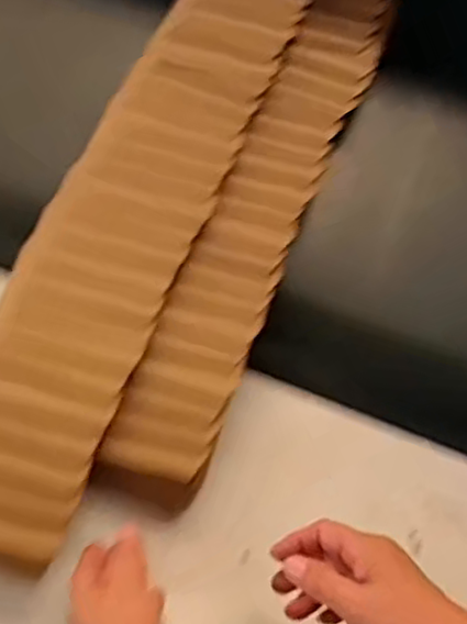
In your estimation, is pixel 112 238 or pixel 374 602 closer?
pixel 374 602

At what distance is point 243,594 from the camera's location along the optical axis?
59.0 cm

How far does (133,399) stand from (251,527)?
14.4cm

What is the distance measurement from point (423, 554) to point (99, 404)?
0.962 ft

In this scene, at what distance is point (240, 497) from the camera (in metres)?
0.618

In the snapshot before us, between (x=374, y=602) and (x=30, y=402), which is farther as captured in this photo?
(x=30, y=402)

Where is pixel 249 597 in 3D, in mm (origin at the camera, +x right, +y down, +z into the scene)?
(13, 225, 589)

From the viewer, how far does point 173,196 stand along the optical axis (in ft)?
2.146

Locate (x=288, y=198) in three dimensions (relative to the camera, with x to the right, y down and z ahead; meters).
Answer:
(0.050, -0.105, 0.689)

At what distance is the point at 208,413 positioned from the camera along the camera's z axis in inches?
23.49

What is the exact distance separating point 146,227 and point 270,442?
0.213m

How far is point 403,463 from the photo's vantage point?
0.636m

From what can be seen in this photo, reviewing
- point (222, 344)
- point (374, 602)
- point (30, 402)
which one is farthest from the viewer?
point (222, 344)

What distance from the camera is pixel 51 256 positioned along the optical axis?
614mm

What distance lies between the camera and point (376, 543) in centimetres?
48.8

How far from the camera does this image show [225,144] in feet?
2.237

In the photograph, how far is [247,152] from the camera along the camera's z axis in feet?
2.297

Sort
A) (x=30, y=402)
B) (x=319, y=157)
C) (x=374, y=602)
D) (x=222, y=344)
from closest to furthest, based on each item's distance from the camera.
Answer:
(x=374, y=602), (x=30, y=402), (x=222, y=344), (x=319, y=157)

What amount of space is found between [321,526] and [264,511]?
11.2 cm

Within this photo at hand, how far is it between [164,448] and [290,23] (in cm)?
46.3

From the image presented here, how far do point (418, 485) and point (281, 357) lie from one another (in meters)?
0.182

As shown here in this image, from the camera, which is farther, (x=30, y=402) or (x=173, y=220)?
(x=173, y=220)

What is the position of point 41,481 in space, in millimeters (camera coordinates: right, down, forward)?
(-143, 126, 546)
